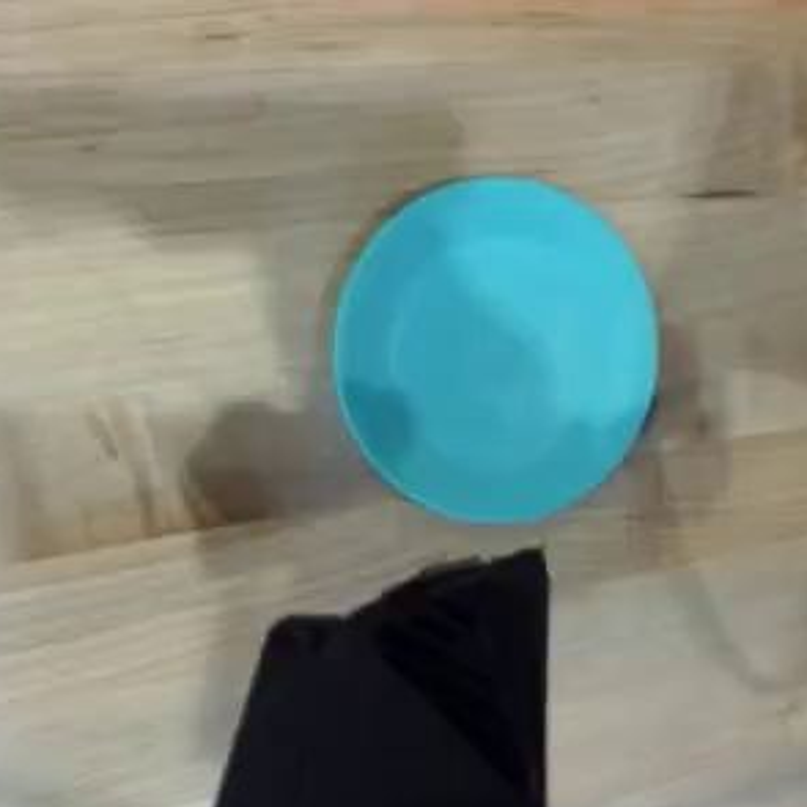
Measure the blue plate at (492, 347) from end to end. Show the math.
True size ≈ 11.4 cm
Edges: (495, 179), (495, 522)
Apparent size = 522 − 179 = 343 px
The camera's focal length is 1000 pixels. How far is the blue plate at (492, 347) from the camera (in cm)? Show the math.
Depth = focal length × true size ÷ apparent size = 1000 × 11.4 ÷ 343 = 33.2 cm
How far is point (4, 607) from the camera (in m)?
0.303
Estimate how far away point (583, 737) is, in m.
0.385
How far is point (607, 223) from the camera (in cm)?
35.0
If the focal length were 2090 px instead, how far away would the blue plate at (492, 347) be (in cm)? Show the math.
Depth = focal length × true size ÷ apparent size = 2090 × 11.4 ÷ 343 = 69.5 cm
